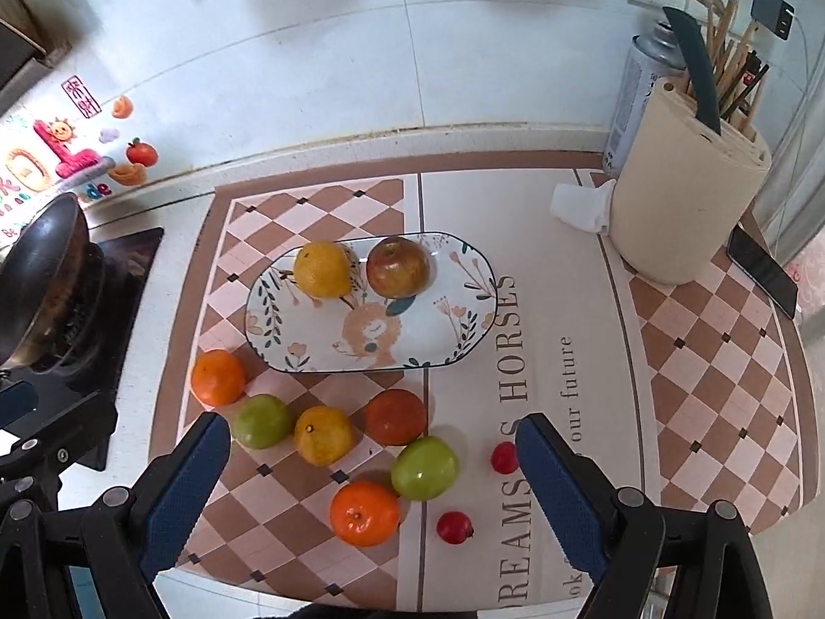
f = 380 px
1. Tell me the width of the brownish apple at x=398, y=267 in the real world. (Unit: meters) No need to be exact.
My estimate is 0.06 m.
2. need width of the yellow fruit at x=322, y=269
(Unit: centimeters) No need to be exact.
Around 6 cm, I'd say.
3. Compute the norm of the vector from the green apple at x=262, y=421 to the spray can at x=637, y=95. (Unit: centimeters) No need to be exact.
Estimated: 54 cm.
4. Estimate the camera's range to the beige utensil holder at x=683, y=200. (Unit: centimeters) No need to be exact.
The depth is 26 cm.
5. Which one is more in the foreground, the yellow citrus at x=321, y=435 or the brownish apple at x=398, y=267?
The yellow citrus is the nearer one.
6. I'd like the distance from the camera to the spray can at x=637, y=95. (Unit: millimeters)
Looks like 305 mm.
